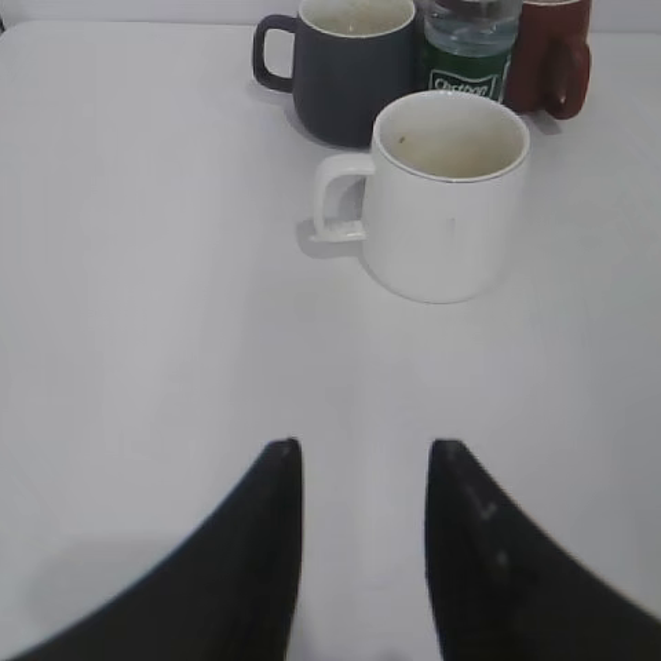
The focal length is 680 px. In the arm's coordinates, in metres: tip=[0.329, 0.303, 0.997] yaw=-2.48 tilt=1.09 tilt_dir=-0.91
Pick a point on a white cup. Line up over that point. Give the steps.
White cup: at (446, 193)
Where the gripper would land: below the image
Error right in the image ≈ 0.043 m
Error up in the image ≈ 0.207 m
Image right, in the arm's axes = (cos(yaw), sin(yaw)) = (cos(-2.48), sin(-2.48)) = (-0.789, -0.614)
Image up, in the arm's axes = (-sin(yaw), cos(yaw)) = (0.614, -0.789)
Move = error right * image right + error up * image up = 0.043 * (-0.789, -0.614) + 0.207 * (0.614, -0.789) = (0.093, -0.190) m
Goal = tip + move = (0.329, 0.303) + (0.093, -0.190) = (0.422, 0.113) m
Distance to move = sqrt(0.093^2 + (-0.190)^2) = 0.212 m
Lined up before the move (within 0.02 m)? 0.212 >= 0.02, so no
